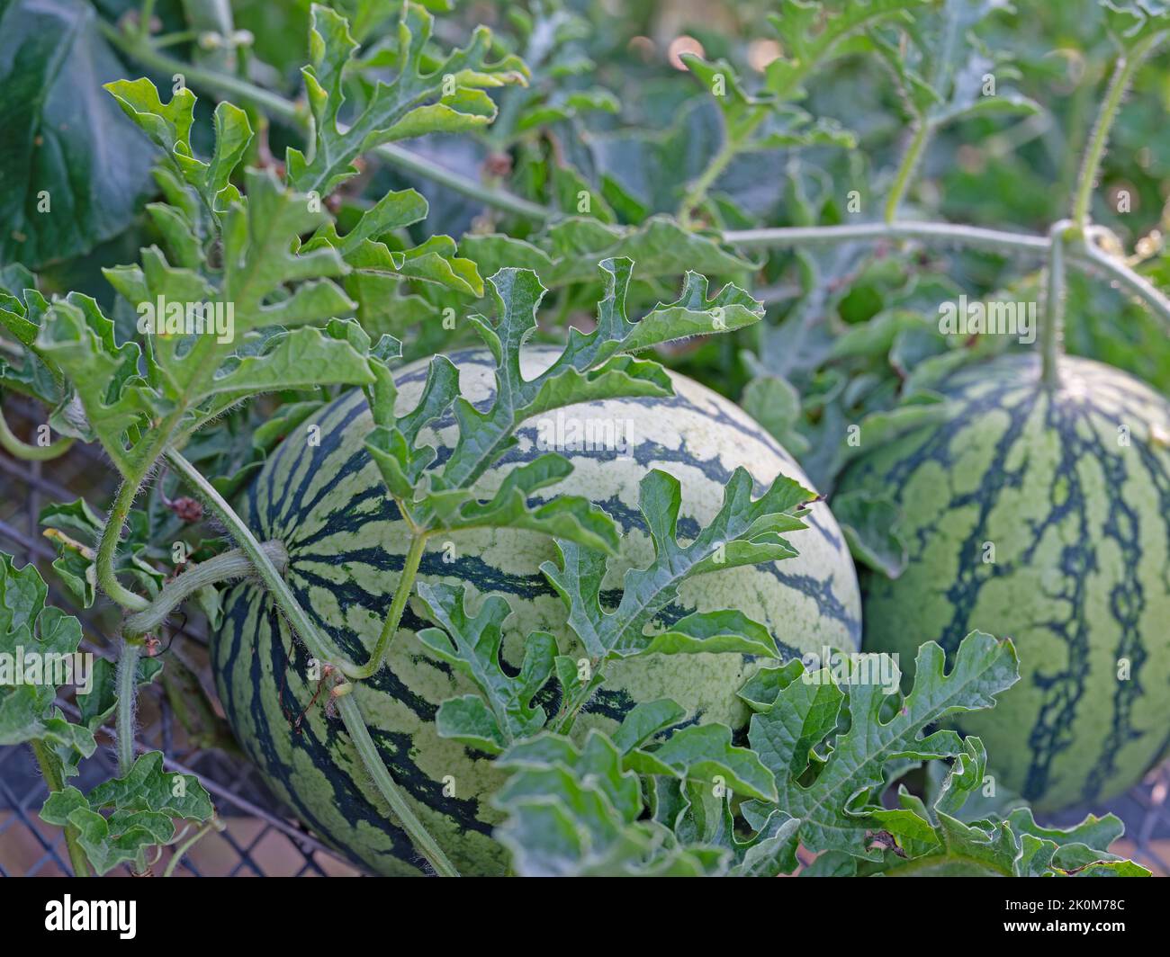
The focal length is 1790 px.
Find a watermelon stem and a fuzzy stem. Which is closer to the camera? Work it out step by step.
Watermelon stem: at (265, 567), depth ~ 54.7 cm
Fuzzy stem: at (302, 121), depth ~ 68.9 cm
Depths: 54.7 < 68.9
Closer to the camera: watermelon stem
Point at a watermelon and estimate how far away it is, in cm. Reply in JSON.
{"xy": [509, 564], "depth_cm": 56.1}
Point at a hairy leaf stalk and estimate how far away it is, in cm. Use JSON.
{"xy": [391, 789], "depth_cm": 54.9}
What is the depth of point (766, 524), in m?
0.547
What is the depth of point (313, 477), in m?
0.593
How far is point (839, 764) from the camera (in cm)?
57.2
